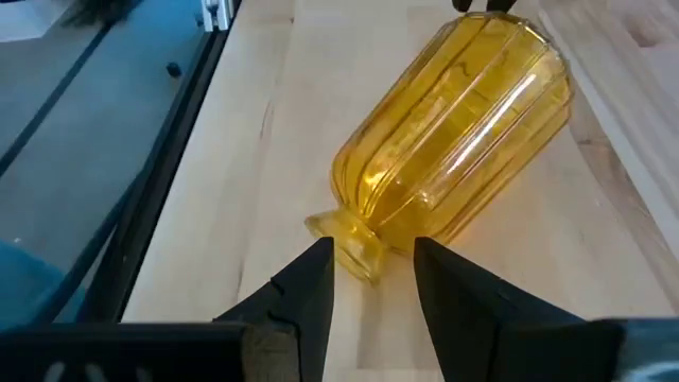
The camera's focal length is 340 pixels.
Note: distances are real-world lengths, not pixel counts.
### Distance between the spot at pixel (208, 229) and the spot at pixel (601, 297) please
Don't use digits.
Seventeen centimetres.

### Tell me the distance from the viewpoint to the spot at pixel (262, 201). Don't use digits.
Eighteen centimetres.

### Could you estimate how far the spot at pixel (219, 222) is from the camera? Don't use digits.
Eighteen centimetres.

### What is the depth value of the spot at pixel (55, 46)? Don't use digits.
Two hundred nineteen centimetres.

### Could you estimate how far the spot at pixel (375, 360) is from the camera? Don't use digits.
Thirteen centimetres.

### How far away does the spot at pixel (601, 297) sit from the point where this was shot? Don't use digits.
Thirteen centimetres.

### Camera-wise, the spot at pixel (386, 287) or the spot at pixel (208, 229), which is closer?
The spot at pixel (386, 287).

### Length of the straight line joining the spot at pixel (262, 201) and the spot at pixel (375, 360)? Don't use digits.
Nine centimetres.

